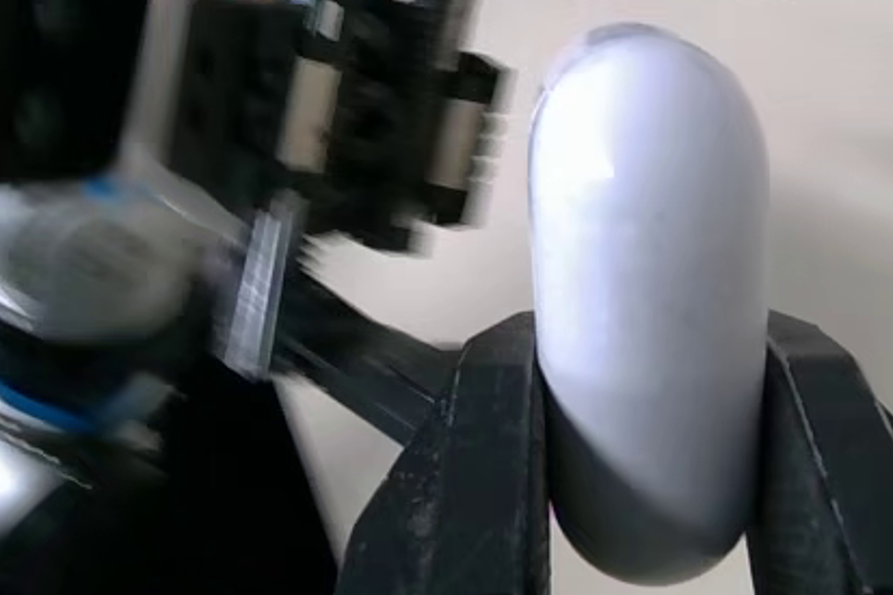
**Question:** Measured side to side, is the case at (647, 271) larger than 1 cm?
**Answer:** Yes.

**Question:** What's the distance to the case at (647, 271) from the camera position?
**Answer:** 7.1 cm.

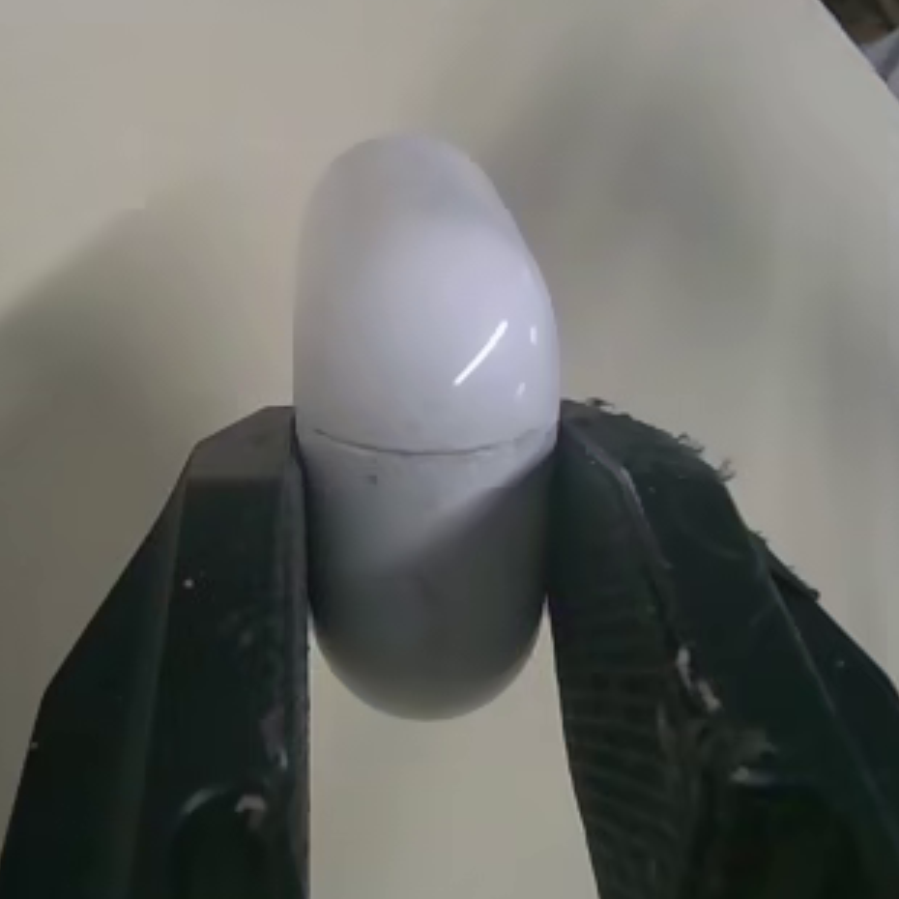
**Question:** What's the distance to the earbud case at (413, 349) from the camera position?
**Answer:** 7.8 cm.

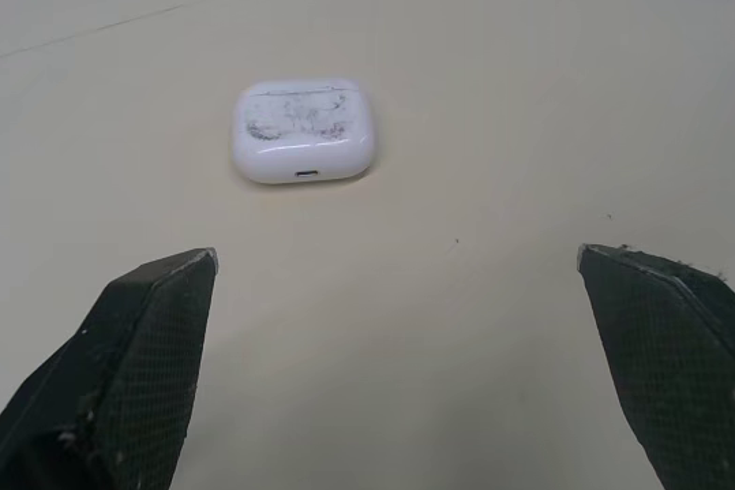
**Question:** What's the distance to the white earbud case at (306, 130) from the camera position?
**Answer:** 18.7 cm.

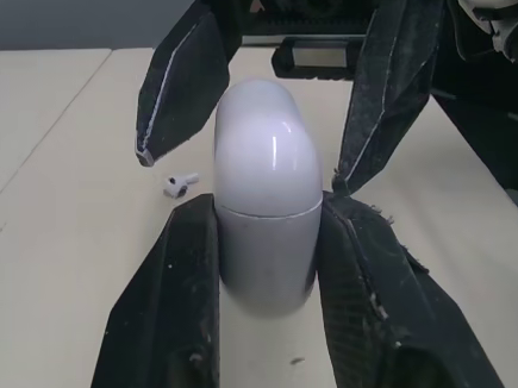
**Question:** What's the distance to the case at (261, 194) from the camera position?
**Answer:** 8.0 cm.

